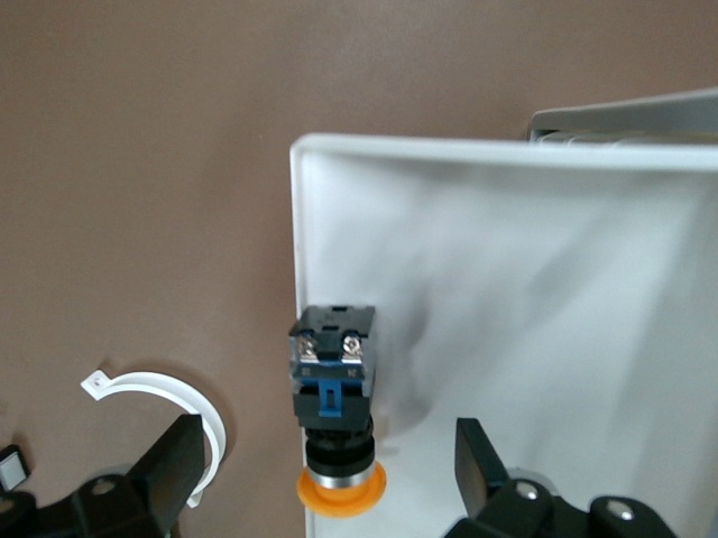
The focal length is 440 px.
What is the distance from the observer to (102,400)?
48.9 cm

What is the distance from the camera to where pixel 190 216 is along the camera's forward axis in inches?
15.98

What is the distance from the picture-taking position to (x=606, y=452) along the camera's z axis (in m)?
0.221

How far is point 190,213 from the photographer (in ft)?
1.327

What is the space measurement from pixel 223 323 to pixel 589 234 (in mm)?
357

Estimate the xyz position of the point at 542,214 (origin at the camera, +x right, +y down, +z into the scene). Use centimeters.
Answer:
(7.8, -2.4, 18.8)

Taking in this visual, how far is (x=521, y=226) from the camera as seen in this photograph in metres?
0.192

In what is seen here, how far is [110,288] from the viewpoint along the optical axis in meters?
0.439

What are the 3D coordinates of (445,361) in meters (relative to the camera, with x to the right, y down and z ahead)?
(0.043, 0.046, 0.221)

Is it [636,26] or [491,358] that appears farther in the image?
[636,26]

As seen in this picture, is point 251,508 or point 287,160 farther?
point 251,508

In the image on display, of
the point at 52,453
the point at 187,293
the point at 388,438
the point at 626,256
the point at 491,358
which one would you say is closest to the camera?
the point at 626,256

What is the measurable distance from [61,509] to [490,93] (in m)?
0.362

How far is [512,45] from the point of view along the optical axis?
335 millimetres

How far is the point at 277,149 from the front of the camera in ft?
1.239

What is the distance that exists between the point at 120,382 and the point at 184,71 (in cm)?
32.9

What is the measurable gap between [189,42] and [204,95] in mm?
42

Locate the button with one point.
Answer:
[332,418]
